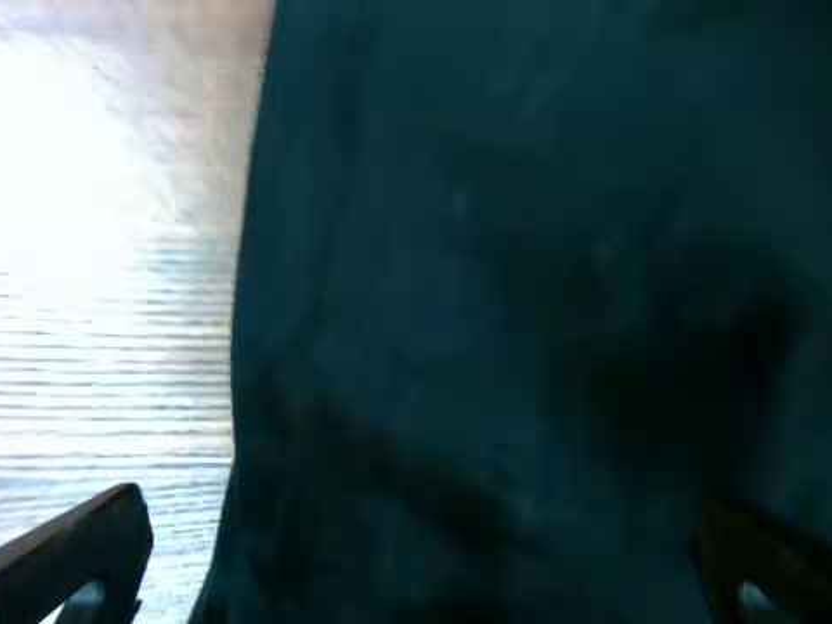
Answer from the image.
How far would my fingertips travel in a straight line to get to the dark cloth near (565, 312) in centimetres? 7.5 centimeters
